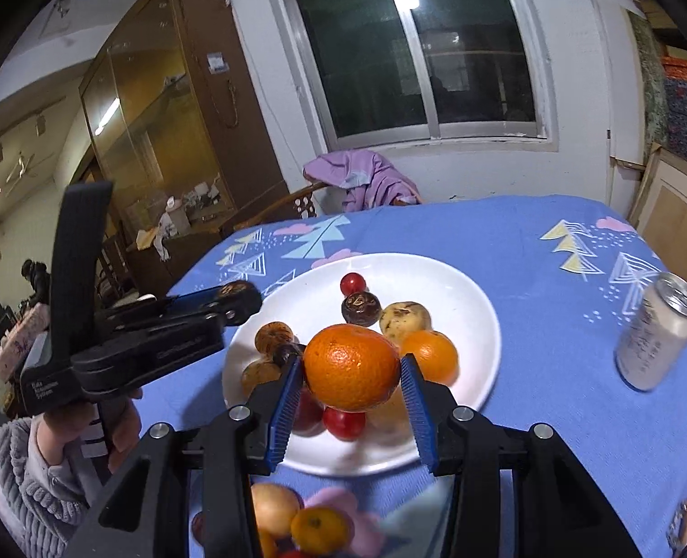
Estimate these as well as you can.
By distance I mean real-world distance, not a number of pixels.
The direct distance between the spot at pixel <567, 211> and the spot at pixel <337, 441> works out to 48 centimetres.
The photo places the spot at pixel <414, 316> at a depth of 23 centimetres.
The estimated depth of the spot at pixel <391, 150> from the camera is 122 centimetres.
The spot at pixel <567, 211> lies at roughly 35 centimetres from the camera.
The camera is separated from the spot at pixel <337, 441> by 19 centimetres.
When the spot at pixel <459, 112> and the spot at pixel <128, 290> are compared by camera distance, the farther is the spot at pixel <128, 290>.
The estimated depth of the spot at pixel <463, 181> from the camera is 114 centimetres.
